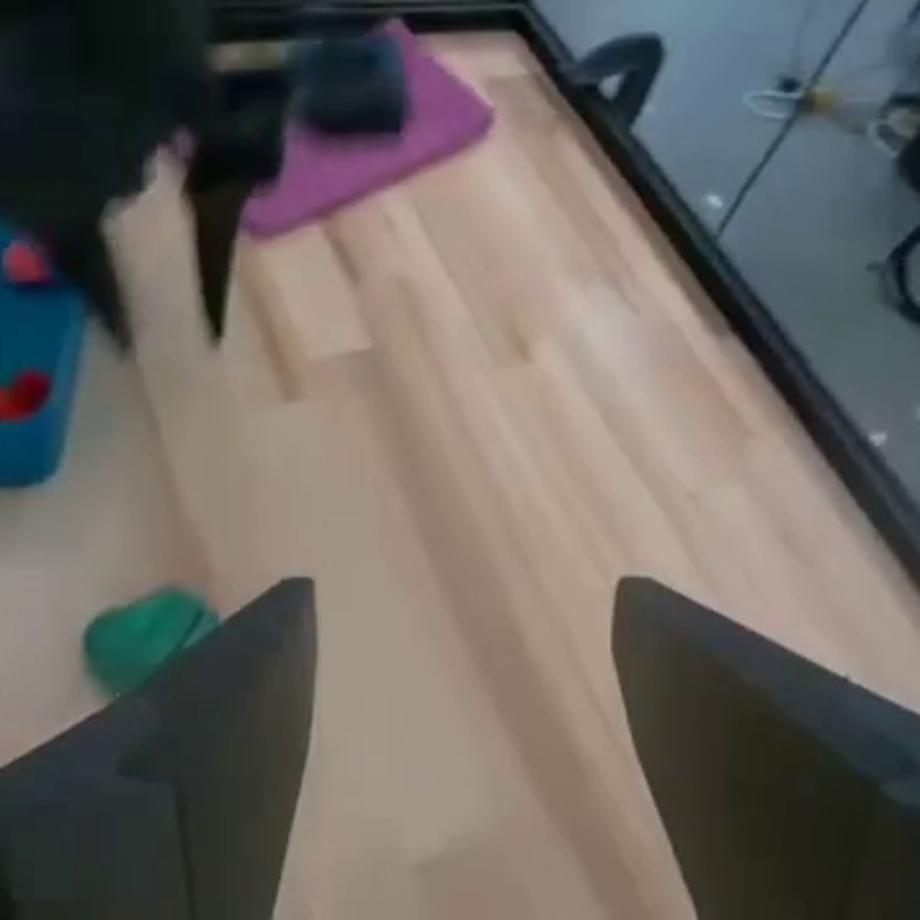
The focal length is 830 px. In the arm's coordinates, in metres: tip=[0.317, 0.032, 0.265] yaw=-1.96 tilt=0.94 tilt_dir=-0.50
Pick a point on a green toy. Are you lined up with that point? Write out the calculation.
Green toy: at (153, 640)
Where the gripper would land, going straight down: (322, 873)
Offset right in the picture: about -0.078 m
Offset up in the picture: about 0.082 m
Picture right, in the arm's axes = (cos(yaw), sin(yaw)) = (cos(-1.96), sin(-1.96)) = (-0.379, -0.925)
Picture up, in the arm's axes = (-sin(yaw), cos(yaw)) = (0.925, -0.379)
Move = offset right * picture right + offset up * picture up = -0.078 * (-0.379, -0.925) + 0.082 * (0.925, -0.379) = (0.105, 0.041) m
New position = tip + move = (0.317, 0.032) + (0.105, 0.041) = (0.422, 0.073) m
Distance to move = sqrt(0.105^2 + 0.041^2) = 0.113 m
Lined up (within 0.02 m)? 0.113 >= 0.02, so no
